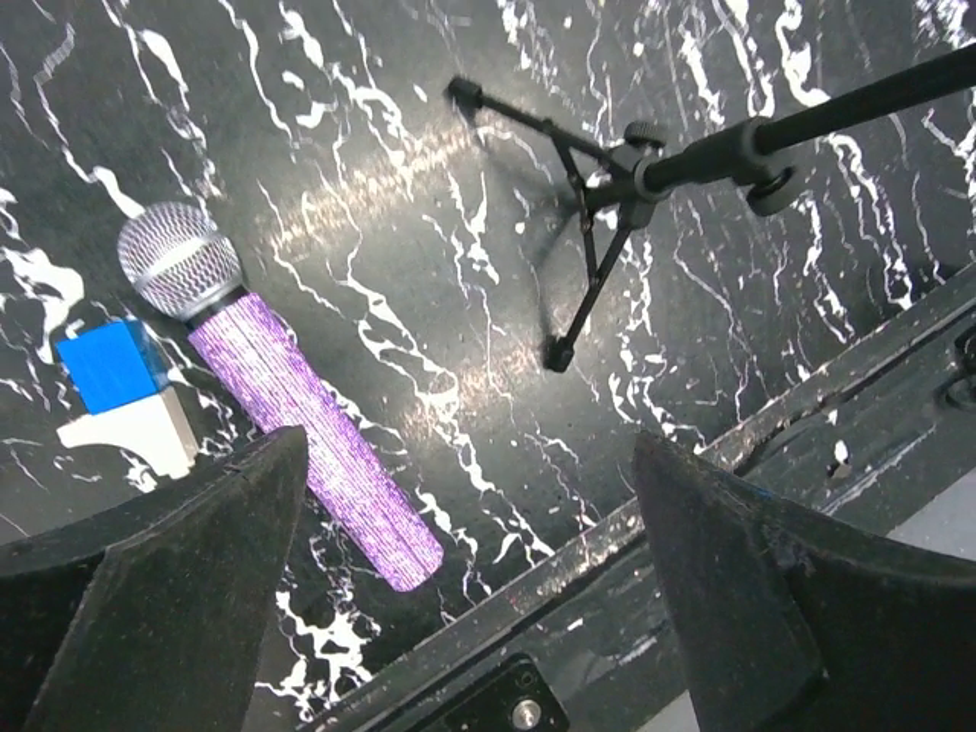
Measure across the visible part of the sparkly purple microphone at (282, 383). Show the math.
Real span ≈ 23.5 cm
Edges: (140, 215), (437, 566)
Span in the image = sqrt((437 - 140)^2 + (566 - 215)^2) = 460 px
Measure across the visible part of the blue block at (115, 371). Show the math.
Real span ≈ 3.8 cm
Edges: (98, 328), (128, 403)
Span in the image = sqrt((128 - 98)^2 + (403 - 328)^2) = 81 px
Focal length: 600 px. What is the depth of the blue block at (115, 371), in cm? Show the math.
Distance from the camera = focal length * real span / span in the image = 600 * 3.8 / 81 = 28.1 cm
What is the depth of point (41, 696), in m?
0.063
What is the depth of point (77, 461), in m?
0.315
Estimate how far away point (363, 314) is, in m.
0.346
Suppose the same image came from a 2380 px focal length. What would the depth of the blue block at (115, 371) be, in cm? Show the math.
Distance from the camera = focal length * real span / span in the image = 2380 * 3.8 / 81 = 111.7 cm
